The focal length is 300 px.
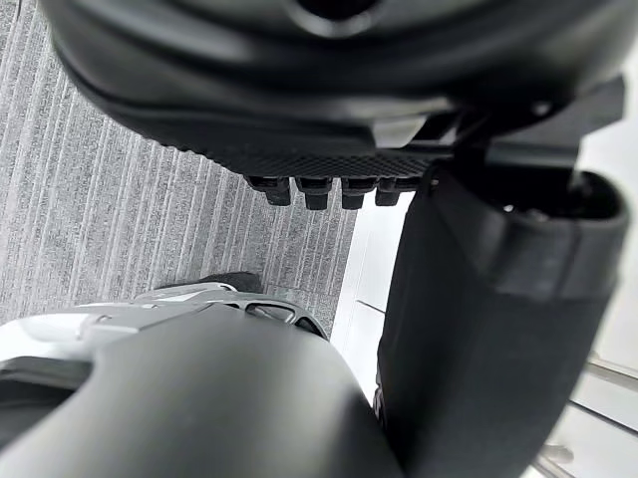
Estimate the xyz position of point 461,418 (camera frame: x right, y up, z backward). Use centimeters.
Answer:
(2.4, -3.1, -5.6)

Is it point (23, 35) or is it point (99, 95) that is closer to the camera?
point (99, 95)

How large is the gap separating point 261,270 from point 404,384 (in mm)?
541

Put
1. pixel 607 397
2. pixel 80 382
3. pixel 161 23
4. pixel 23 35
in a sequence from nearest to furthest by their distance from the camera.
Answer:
pixel 161 23, pixel 80 382, pixel 607 397, pixel 23 35

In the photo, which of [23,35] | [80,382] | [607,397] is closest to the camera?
[80,382]

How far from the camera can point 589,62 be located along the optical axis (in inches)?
1.62

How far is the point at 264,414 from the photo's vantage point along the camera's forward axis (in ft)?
0.20

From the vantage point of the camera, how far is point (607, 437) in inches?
6.00

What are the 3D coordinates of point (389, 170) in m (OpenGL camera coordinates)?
(0.015, 0.022, -0.078)

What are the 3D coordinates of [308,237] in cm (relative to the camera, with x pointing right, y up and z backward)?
(-4.8, 3.3, -60.2)

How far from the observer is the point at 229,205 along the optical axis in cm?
55.7

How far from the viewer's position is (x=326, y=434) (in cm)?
6.3

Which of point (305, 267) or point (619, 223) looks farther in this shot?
point (305, 267)

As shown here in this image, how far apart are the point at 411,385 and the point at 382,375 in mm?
12

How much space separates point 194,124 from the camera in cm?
5.5

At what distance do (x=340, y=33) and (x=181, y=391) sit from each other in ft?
0.23

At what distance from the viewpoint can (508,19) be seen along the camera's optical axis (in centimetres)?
3.7

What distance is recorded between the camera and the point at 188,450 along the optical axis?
50 millimetres

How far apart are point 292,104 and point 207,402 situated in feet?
0.19

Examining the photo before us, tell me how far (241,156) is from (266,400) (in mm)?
57

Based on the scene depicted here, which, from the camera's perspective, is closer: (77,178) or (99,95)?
(99,95)

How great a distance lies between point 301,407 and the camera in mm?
67
